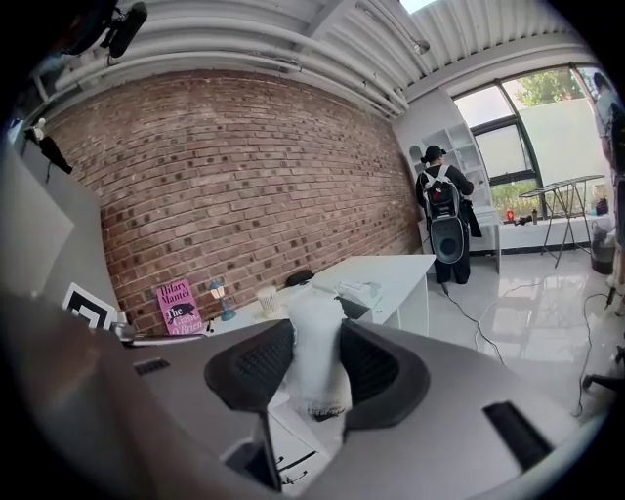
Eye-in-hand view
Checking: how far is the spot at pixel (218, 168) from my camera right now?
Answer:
66.6 centimeters.
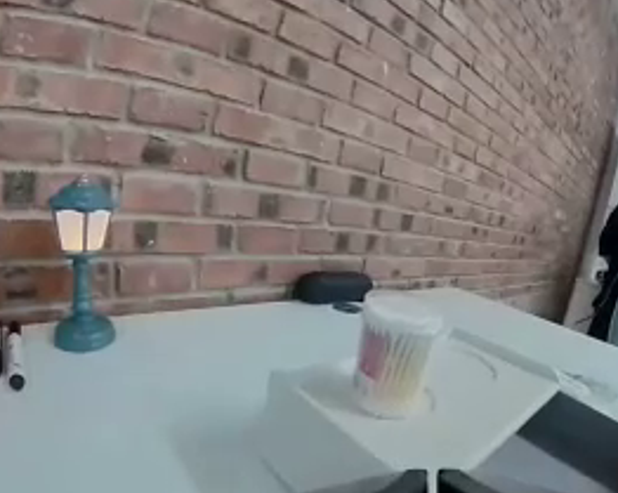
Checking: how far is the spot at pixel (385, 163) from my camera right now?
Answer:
75.6 centimeters.
